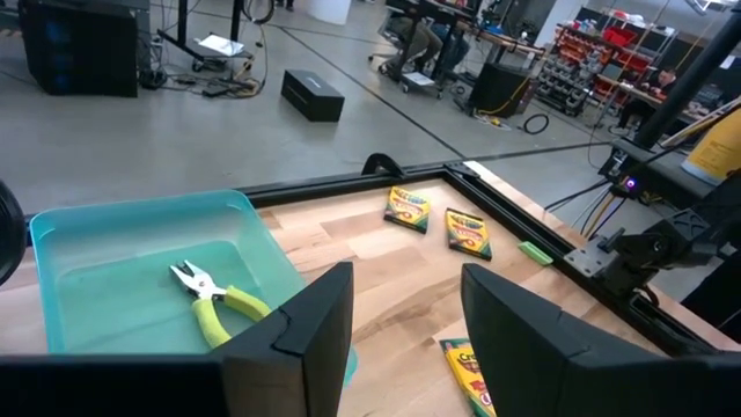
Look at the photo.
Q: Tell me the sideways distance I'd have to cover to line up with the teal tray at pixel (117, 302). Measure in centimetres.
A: Left by 24.7 cm
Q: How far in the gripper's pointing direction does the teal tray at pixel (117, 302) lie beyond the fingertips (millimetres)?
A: 196 mm
